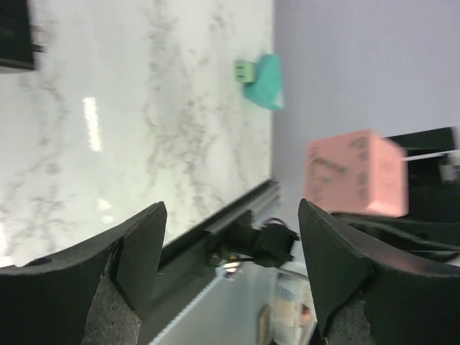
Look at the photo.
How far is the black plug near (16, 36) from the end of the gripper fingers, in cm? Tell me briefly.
Estimated at 20.9 centimetres.
